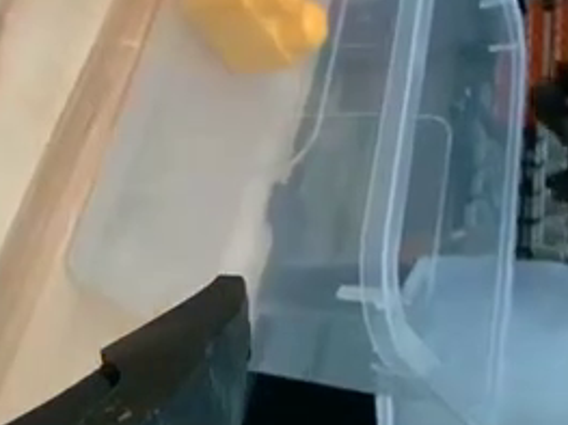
Determine the additional camera distance of the spot at (x=508, y=188) over the spot at (x=39, y=326).
Answer:
98 millimetres
As seen in the photo, which lies farther from the camera: the spot at (x=506, y=188) or the spot at (x=9, y=326)?
Answer:
the spot at (x=506, y=188)
Depth to the spot at (x=55, y=326), please.
Answer:
296 millimetres
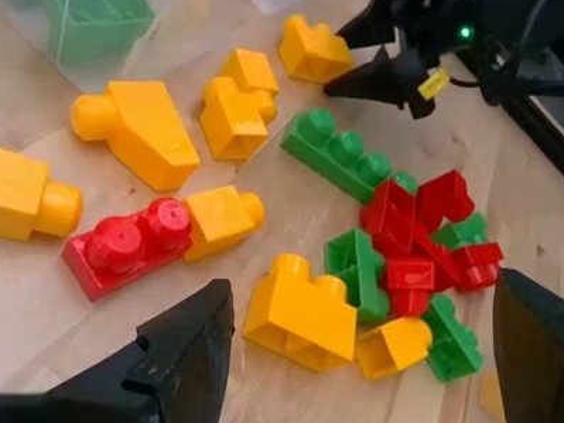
Determine the additional camera distance of the spot at (x=434, y=227) over the spot at (x=366, y=259).
Answer:
85 millimetres
As seen in the photo, which lies farther from the camera: the spot at (x=256, y=119) or the spot at (x=43, y=150)?
Answer:
the spot at (x=256, y=119)
Depth to the spot at (x=279, y=242), please.
Answer:
338 millimetres
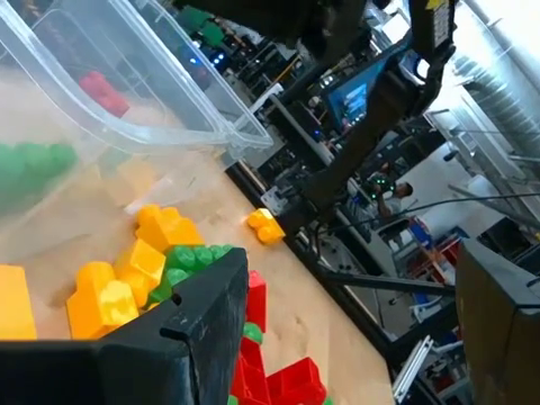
Determine the additional camera distance of the spot at (x=424, y=338) over the spot at (x=351, y=19).
Answer:
545 millimetres
As seen in the photo, which lies farther from the camera: the spot at (x=438, y=252) or the spot at (x=452, y=46)?
Answer:
the spot at (x=438, y=252)
Depth to the spot at (x=453, y=92), please.
Answer:
4675 millimetres
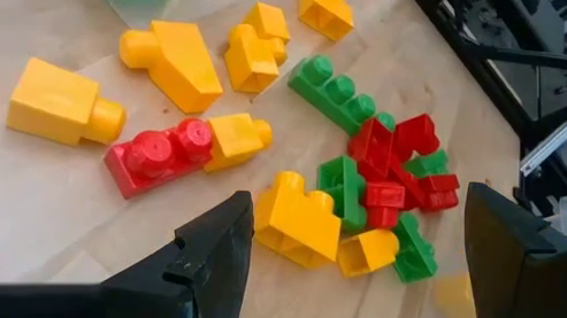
Determine the additional camera distance of the spot at (x=470, y=299) over the spot at (x=490, y=274).
Answer:
279 millimetres
As seen in the photo, which lies farther from the camera: the spot at (x=523, y=123) or the spot at (x=446, y=91)?
Answer:
the spot at (x=523, y=123)
Depth to the spot at (x=422, y=32), please.
Answer:
689 millimetres
